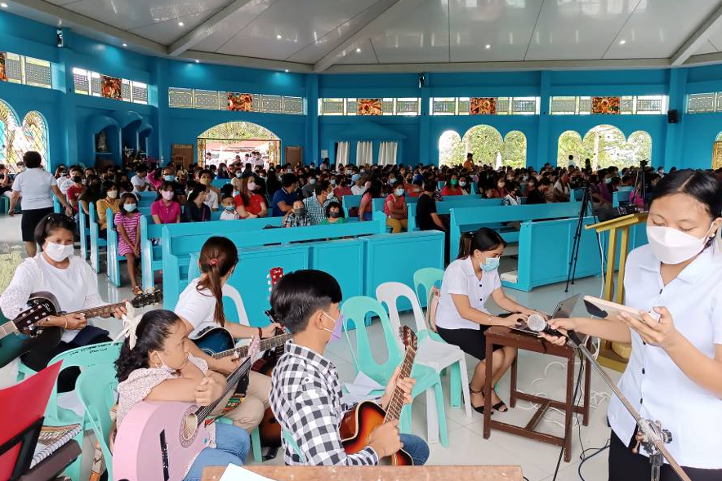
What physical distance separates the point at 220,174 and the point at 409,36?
7.61 m

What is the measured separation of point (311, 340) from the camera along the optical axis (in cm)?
194

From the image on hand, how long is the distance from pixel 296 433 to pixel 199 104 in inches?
786

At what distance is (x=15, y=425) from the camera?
1707mm

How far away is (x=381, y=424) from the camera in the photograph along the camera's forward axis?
1964 mm

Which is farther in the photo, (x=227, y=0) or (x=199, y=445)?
(x=227, y=0)

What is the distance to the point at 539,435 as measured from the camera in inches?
133

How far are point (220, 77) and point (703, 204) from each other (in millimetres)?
20602

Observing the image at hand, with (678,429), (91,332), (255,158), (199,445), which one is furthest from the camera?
(255,158)

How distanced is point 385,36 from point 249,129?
6.61m

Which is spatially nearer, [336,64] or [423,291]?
[423,291]

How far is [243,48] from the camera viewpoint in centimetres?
1900

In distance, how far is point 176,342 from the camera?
7.33 feet

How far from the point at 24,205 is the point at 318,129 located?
52.1ft

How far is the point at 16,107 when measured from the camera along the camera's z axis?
45.4ft

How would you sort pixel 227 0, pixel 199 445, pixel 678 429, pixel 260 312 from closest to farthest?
pixel 678 429 < pixel 199 445 < pixel 260 312 < pixel 227 0

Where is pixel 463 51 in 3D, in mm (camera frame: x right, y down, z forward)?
(3402, -6264, 19569)

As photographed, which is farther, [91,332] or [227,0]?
[227,0]

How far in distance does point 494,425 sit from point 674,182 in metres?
2.29

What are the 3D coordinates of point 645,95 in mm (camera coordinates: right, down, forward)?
(9977, -5068, 20635)

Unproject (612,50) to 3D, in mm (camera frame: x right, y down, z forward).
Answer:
(8037, -6071, 18784)

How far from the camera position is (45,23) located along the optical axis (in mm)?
14434

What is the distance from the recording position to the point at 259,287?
491 cm
